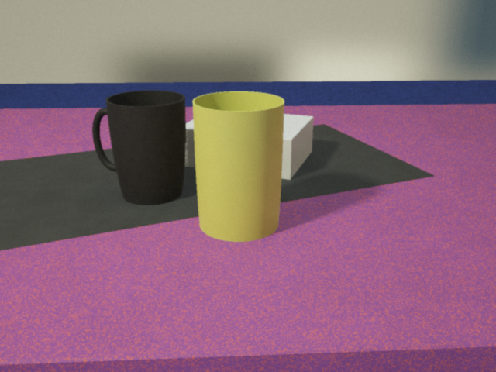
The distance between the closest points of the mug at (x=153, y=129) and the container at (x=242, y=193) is 5 cm.
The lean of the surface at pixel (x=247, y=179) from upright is 1 deg.
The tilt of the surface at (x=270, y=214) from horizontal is 88 deg.
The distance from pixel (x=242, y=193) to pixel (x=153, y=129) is 15 cm.
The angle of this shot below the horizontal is 22 deg.
